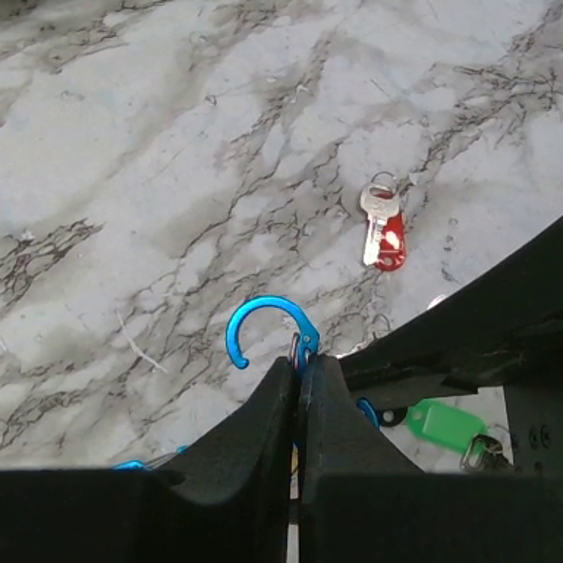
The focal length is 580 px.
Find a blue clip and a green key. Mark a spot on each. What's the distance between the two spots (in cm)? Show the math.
Blue clip: at (307, 345), depth ≈ 14.6 cm
Green key: at (434, 421), depth ≈ 31.8 cm
Difference across the image ≈ 8.5 cm
Depth difference = 31.8 - 14.6 = 17.2 cm
Total distance = sqrt(difference across the image^2 + depth difference^2) = sqrt(8.5^2 + 17.2^2) = 19.2 cm
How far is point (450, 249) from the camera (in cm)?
35.3
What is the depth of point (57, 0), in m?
0.344
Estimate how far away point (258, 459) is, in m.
0.081
